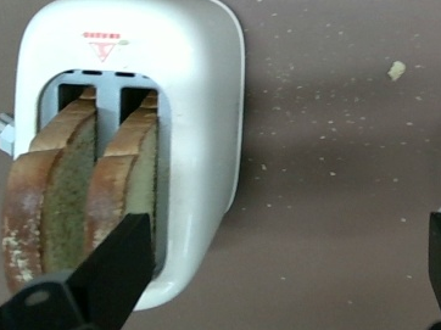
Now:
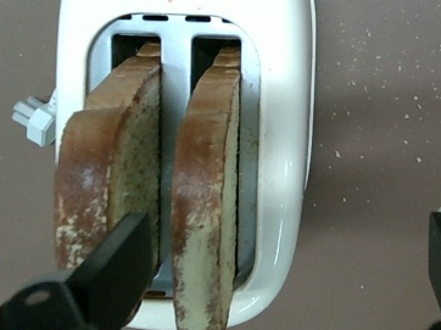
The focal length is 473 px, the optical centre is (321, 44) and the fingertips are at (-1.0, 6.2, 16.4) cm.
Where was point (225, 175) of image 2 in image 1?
[129, 201]
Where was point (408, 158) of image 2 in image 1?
[323, 172]
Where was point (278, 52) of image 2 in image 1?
[186, 102]
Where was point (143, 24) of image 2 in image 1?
[82, 77]
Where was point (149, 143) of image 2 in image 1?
[83, 169]
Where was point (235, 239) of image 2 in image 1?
[153, 242]
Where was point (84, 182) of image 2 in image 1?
[23, 206]
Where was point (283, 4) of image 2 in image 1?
[190, 64]
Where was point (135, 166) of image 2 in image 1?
[68, 190]
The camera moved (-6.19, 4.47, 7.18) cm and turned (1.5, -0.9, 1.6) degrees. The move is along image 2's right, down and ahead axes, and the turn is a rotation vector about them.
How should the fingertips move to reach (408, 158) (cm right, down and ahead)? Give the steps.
Same point in image 1: (323, 172)
Lens distortion: small
Without the rotation = (323, 172) rotated by (-1.5, 0.9, -1.6) degrees = (334, 185)
Shift in x = 334 - 408 = -74 px
Pixels from centre = 334 - 321 = 13 px
Depth = (focal length * move right - pixels from centre * move ahead) / shift = (473 * (-6.19) - 13 * 7.18) / (-74) = (-2927.87 - 93.34) / (-74) = -3021.21 / (-74) = 40.8 cm
Right of the camera = (x - centre x) * depth / focal length = (408 - 321) * 40.8 / 473 = 7.5 cm
Down from the camera = (y - centre y) * depth / focal length = (158 - 44) * 40.8 / 473 = 9.8 cm
Offset = (right, down, depth) - fingertips = (7.5, 9.8, 40.8) - (-1.0, 6.2, 16.4) = (8.5, 3.6, 24.4) cm
If I closed now, would that point be between the fingertips? no
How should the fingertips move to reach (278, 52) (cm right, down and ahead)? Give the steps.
Same point in image 1: (186, 102)
Lens distortion: small
Without the rotation = (186, 102) rotated by (-1.5, 0.9, -1.6) degrees = (195, 118)
Shift in x = 195 - 278 = -83 px
Pixels from centre = 195 - 321 = -126 px
Depth = (focal length * move right - pixels from centre * move ahead) / shift = (473 * (-6.19) - (-126) * 7.18) / (-83) = (-2927.87 - (-904.68)) / (-83) = -2023.19 / (-83) = 24.4 cm
Right of the camera = (x - centre x) * depth / focal length = (278 - 321) * 24.4 / 473 = -2.2 cm
Down from the camera = (y - centre y) * depth / focal length = (52 - 44) * 24.4 / 473 = 0.4 cm
Offset = (right, down, depth) - fingertips = (-2.2, 0.4, 24.4) - (-1.0, 6.2, 16.4) = (-1.2, -5.8, 8.0) cm
If I closed now, would that point be between the fingertips? no
